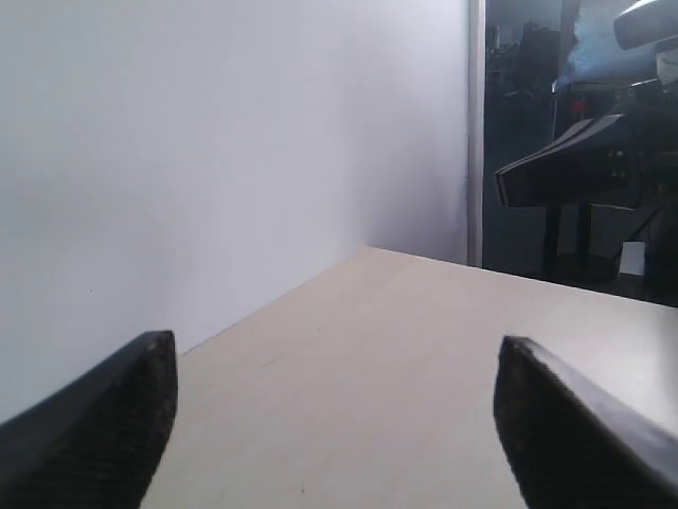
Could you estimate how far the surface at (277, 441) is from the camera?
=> about 631 millimetres
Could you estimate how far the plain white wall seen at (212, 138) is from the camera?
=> about 797 millimetres
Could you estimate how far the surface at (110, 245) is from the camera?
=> about 696 millimetres
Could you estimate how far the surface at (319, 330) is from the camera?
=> about 868 millimetres
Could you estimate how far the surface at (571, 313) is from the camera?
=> about 841 millimetres
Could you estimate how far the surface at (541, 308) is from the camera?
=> about 868 millimetres
